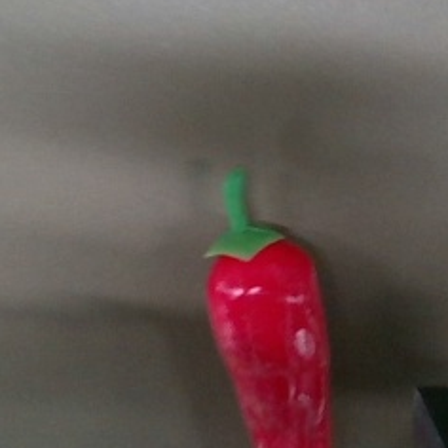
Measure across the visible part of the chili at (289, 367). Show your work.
Actual size ≈ 2.8 cm
Edge pixels: (231, 378), (328, 361)
Size in the image = √((328 - 231)² + (378 - 361)²) = 98 px
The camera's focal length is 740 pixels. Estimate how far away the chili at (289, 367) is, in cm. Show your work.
Distance from the camera = focal length × actual size / size in the image = 740 × 2.8 / 98 = 21.1 cm
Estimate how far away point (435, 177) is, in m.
0.22
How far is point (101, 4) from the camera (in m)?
0.21
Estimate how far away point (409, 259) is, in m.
0.22
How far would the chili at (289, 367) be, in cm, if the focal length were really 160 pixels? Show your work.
Distance from the camera = focal length × actual size / size in the image = 160 × 2.8 / 98 = 4.6 cm
